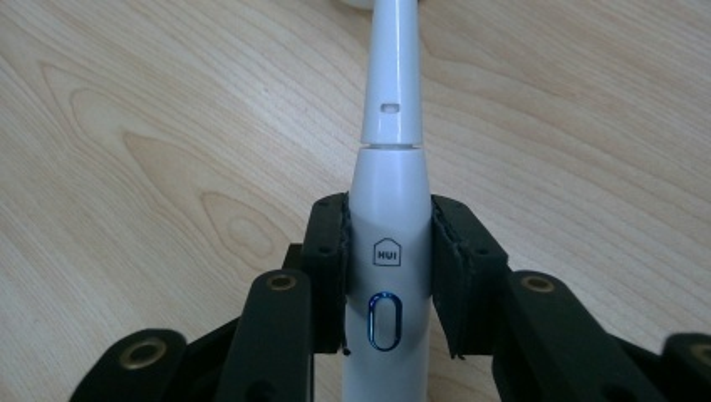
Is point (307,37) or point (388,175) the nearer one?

Point (388,175).

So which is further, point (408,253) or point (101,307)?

Point (101,307).

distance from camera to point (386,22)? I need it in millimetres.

89 mm.

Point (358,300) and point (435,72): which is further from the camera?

Point (435,72).

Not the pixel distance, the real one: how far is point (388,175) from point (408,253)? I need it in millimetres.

20 mm.

